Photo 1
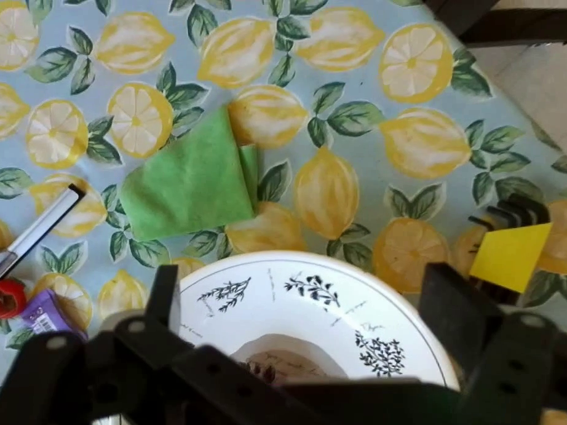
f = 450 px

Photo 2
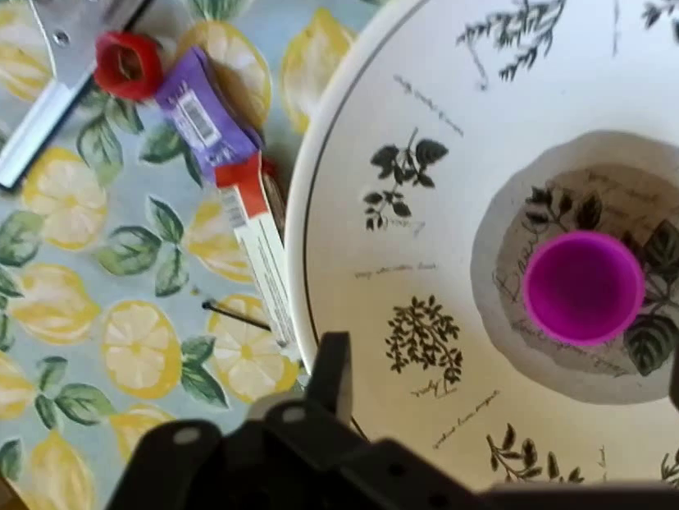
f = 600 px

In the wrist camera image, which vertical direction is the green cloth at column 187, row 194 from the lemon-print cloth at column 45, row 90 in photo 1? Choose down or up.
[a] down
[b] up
[a]
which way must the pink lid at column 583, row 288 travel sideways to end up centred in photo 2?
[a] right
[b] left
[b]
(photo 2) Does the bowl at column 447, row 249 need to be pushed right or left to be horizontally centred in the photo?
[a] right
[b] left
[b]
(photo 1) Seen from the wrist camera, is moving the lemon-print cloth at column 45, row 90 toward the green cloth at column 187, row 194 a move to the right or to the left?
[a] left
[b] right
[b]
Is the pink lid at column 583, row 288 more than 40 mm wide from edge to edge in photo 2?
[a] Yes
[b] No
[a]
